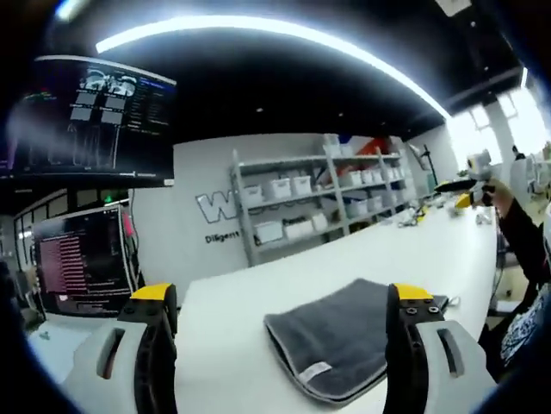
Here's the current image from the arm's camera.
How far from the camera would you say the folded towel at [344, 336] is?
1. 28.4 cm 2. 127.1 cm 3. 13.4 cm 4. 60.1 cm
1.
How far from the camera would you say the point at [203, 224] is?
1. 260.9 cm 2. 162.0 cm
1.
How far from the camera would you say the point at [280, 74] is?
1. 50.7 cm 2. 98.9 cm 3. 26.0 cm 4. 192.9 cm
4.
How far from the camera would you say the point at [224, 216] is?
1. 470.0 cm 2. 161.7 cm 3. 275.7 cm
3.
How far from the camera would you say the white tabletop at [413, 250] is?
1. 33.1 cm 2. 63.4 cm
2.
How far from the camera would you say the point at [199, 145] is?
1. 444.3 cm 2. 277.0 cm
2.
